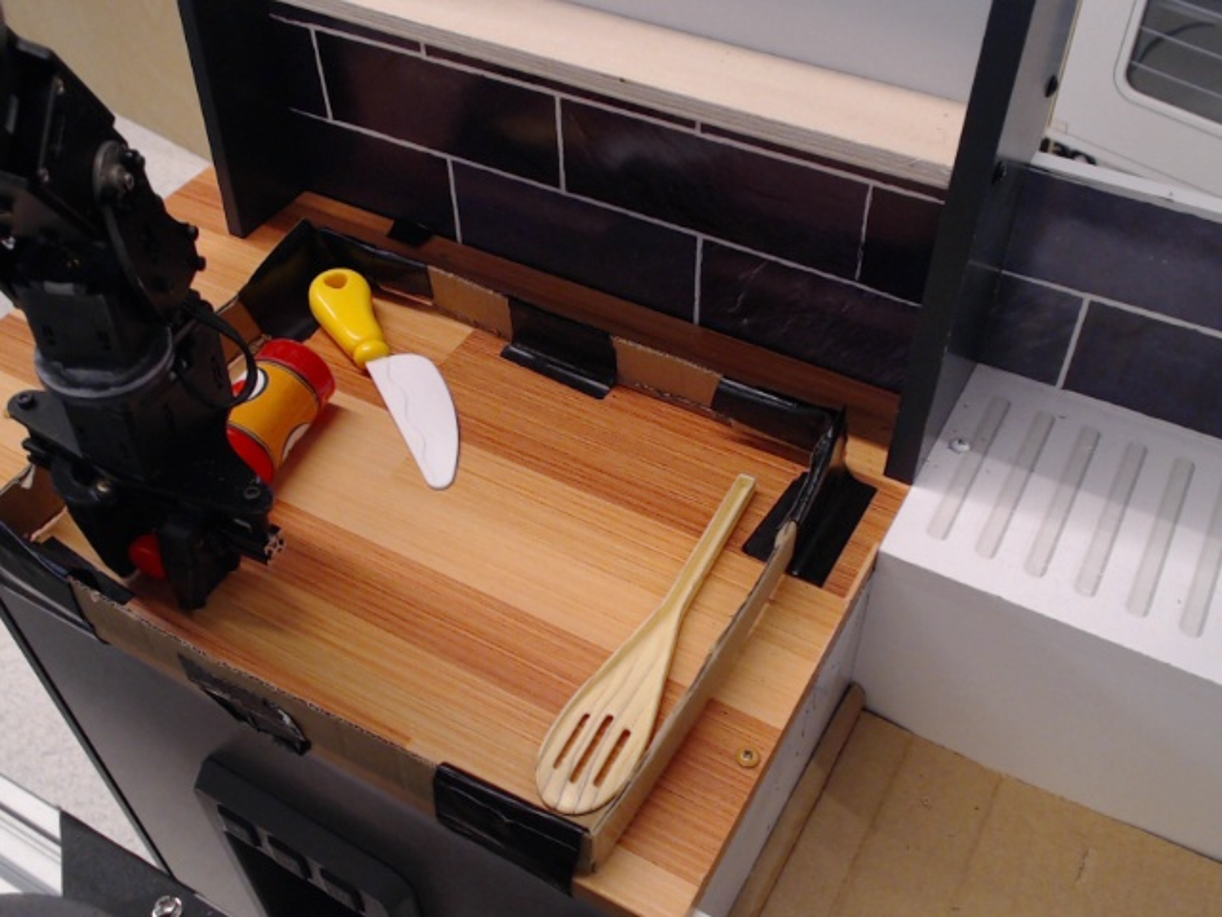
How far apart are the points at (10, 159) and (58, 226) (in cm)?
2.0
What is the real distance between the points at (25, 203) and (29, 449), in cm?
16.7
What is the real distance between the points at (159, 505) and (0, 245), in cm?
10.4
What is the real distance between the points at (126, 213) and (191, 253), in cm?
4.9
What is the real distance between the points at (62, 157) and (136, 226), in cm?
3.8
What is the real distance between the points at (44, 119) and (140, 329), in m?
0.09
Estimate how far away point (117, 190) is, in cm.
29.9
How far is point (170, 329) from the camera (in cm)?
34.5
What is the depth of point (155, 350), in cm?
35.1
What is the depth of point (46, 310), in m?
0.33
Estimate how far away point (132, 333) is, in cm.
33.7
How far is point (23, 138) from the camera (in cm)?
26.6
